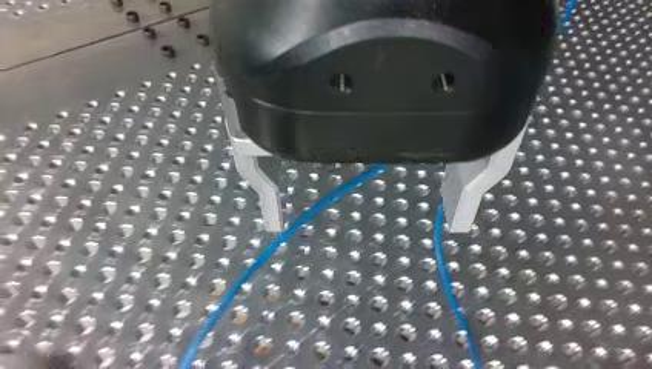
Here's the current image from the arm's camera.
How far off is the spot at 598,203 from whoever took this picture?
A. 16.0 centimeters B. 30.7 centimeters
B
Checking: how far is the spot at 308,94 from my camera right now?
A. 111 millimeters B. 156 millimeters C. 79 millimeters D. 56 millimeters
C
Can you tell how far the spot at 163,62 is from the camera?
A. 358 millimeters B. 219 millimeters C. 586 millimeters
A
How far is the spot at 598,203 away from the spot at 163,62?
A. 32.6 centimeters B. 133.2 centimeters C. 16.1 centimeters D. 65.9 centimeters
A
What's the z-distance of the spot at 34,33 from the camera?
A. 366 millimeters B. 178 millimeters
A
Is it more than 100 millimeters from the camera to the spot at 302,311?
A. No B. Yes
B
